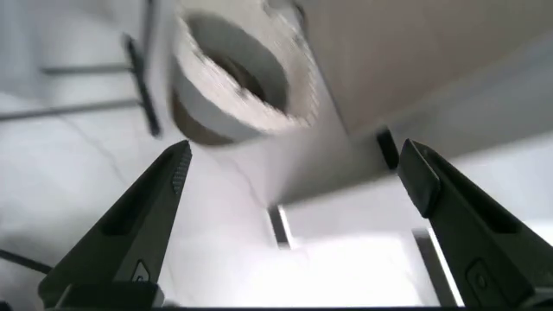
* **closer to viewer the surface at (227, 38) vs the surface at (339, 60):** the surface at (227, 38)
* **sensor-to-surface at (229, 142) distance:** 1.05 m
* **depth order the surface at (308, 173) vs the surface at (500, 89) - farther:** the surface at (308, 173)
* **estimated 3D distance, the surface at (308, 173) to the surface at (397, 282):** 0.69 m
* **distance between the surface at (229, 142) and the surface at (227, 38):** 0.38 m
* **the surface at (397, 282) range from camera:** 1.35 m
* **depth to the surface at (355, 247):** 1.30 m
